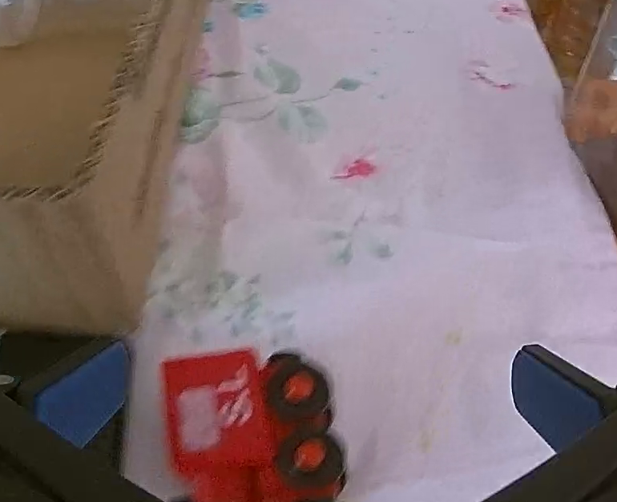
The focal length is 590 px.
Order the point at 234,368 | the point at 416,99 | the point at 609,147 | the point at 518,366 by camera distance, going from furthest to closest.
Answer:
1. the point at 416,99
2. the point at 609,147
3. the point at 234,368
4. the point at 518,366

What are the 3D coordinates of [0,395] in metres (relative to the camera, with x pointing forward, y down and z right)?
(0.083, 0.023, -0.048)

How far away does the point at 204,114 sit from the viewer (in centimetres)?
26.8

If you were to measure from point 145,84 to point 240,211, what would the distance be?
0.226 feet

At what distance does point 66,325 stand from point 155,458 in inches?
2.08

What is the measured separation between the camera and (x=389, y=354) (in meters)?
0.204

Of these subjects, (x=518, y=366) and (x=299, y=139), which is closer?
(x=518, y=366)

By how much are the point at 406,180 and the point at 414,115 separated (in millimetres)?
42

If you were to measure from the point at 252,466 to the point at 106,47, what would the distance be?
21.6 cm

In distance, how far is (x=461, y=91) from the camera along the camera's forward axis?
0.937 ft

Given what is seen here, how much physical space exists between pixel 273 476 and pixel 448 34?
0.256 m

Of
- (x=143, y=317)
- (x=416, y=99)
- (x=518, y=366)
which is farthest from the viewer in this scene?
(x=416, y=99)

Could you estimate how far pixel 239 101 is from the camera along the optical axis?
0.900 feet

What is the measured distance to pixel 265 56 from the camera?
11.58 inches

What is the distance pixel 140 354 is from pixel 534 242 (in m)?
0.159

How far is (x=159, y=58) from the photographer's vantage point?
7.89 inches

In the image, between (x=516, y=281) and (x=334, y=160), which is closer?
(x=516, y=281)

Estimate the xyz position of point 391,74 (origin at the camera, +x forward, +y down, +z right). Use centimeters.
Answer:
(29.0, -8.9, 4.2)

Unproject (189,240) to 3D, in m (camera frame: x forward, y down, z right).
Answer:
(0.227, -0.004, -0.046)

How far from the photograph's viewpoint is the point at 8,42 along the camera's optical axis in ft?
0.879

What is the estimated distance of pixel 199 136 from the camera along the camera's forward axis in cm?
26.0

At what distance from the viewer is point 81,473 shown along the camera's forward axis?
6.6cm
